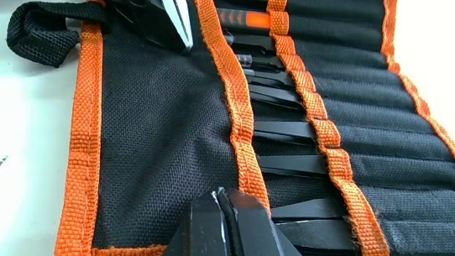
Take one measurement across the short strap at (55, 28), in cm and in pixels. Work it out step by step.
Physical span ≈ 2.7 cm
Edges: (55, 67), (56, 2)
Apparent span = √((56 - 55)² + (67 - 2)²) = 65 px
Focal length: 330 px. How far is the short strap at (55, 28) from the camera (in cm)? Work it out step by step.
Depth = focal length × physical span / apparent span = 330 × 2.7 / 65 = 13.7 cm
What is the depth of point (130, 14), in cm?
14.4
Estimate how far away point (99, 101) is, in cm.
12.0
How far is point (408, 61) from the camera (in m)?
0.18
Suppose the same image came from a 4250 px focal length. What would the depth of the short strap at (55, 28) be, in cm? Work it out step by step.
Depth = focal length × physical span / apparent span = 4250 × 2.7 / 65 = 176.5 cm
